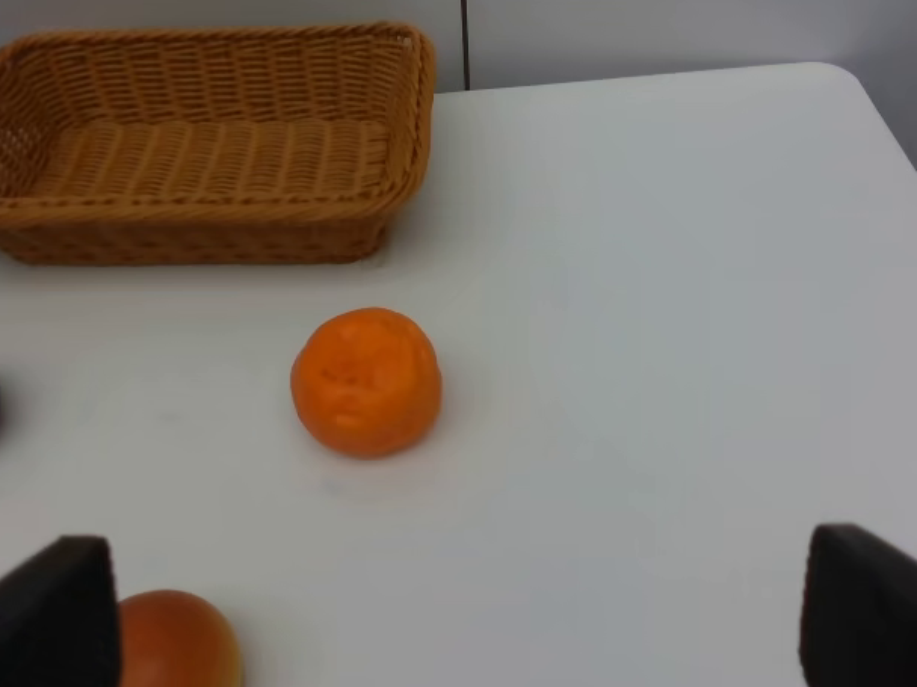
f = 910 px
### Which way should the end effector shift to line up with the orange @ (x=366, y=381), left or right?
left

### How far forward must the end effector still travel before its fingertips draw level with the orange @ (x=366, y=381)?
28.2 cm

